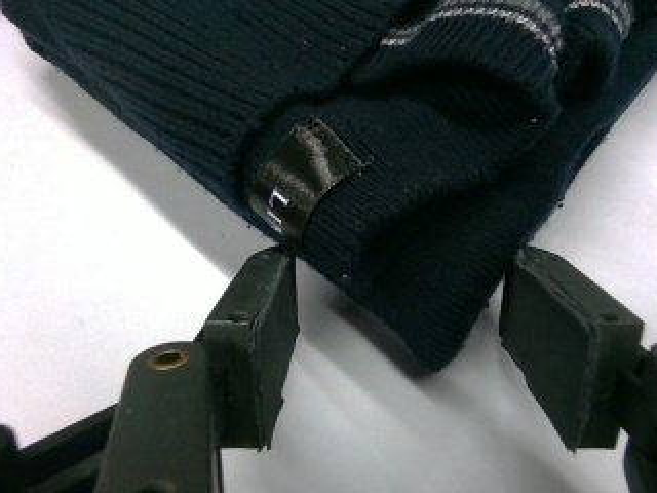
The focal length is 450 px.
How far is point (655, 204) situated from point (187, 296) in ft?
0.433

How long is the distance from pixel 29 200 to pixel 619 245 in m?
0.168

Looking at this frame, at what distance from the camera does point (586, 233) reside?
11.8 cm

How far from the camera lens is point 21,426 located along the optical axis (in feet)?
0.344

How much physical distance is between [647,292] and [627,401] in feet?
0.199

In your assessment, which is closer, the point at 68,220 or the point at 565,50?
the point at 565,50

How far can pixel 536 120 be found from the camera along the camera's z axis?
0.287 feet

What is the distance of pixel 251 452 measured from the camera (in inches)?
3.88

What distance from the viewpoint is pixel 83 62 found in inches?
4.64

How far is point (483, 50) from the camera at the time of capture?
0.285 ft

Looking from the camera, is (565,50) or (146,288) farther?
(146,288)

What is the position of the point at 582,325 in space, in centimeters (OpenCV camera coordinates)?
(3.8, 1.2, 6.4)

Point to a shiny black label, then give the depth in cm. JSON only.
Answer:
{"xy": [300, 175], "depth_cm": 9.1}

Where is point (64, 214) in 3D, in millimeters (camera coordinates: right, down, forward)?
(-75, -9, 133)

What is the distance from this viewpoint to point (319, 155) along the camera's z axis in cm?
9.1

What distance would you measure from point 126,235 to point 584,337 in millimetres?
115

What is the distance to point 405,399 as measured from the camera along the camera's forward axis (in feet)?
0.334

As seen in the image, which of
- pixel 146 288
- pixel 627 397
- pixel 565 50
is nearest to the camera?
pixel 627 397
